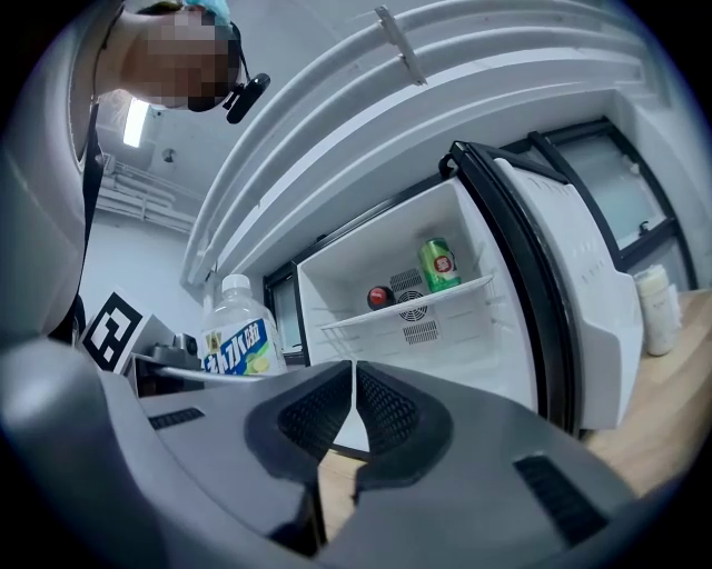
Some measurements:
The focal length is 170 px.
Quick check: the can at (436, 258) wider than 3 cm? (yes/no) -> Yes.
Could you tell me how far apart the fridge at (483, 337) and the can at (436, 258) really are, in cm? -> It comes to 22.5 cm.
